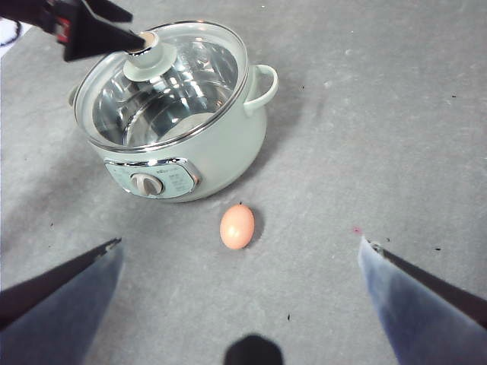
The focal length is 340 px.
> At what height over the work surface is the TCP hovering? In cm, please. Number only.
27.8
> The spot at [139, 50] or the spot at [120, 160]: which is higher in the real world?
spot at [139, 50]
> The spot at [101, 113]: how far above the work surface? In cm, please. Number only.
10.9
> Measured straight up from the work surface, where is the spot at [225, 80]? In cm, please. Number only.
8.7
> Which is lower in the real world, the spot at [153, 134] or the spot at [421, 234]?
spot at [421, 234]
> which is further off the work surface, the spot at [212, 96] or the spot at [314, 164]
spot at [212, 96]
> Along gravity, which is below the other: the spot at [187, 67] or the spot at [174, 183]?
spot at [174, 183]
